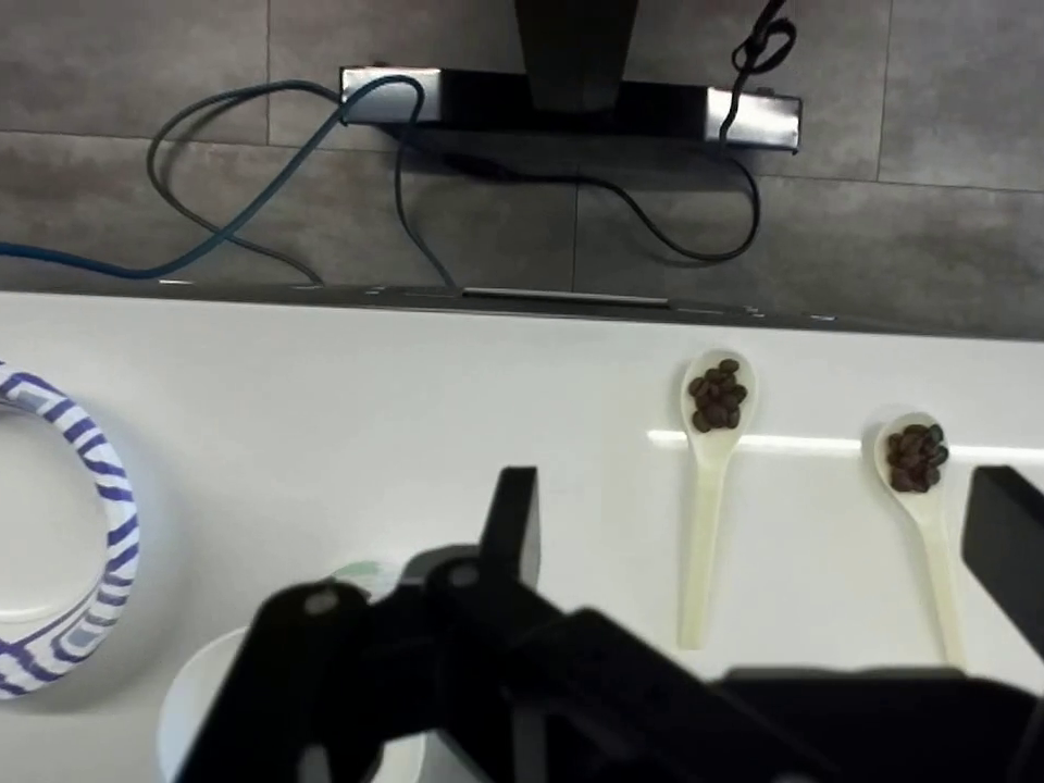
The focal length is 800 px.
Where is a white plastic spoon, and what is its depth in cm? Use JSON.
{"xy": [710, 444], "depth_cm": 37.8}
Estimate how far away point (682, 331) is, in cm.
37.2
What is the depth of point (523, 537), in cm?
13.1
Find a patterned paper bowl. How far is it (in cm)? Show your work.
Position in the image: (4, 629)
Edge pixels: (22, 372), (22, 694)
Size in pixels = 694 - 372 = 322 px
Real size ≈ 13.8 cm
Distance from the camera = focal length · real size / size in pixels = 800 · 13.8 / 322 = 34.3 cm
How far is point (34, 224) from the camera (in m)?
1.194
